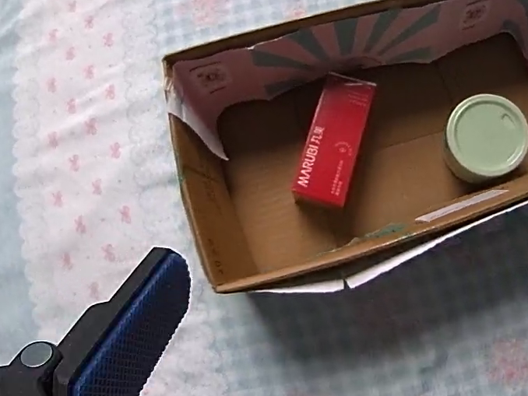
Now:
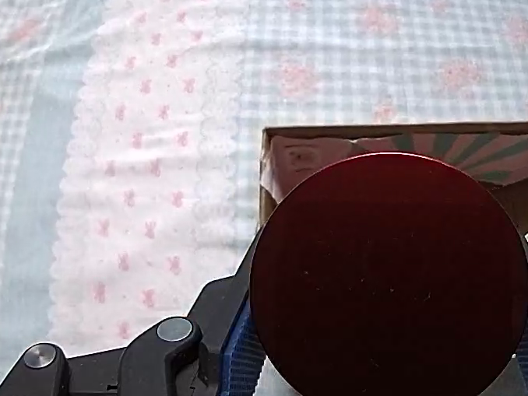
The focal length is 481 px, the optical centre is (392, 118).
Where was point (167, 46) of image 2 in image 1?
[83, 9]
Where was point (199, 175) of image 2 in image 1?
[131, 121]
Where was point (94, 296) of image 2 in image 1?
[63, 265]
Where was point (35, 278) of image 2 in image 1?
[11, 265]
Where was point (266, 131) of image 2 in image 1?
[167, 59]
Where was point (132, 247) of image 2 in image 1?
[84, 208]
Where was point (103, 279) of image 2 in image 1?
[67, 247]
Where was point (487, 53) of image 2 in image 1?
out of view
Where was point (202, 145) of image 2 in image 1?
[129, 93]
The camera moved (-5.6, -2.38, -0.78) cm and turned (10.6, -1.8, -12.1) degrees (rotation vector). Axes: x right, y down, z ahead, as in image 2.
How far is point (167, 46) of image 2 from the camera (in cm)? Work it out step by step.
Match in image 1: (83, 9)
Lens distortion: too large to triangulate
Estimated depth ~ 46.6 cm
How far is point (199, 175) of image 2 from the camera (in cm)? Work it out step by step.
Match in image 1: (131, 121)
Lens distortion: too large to triangulate
Estimated depth ~ 40.7 cm
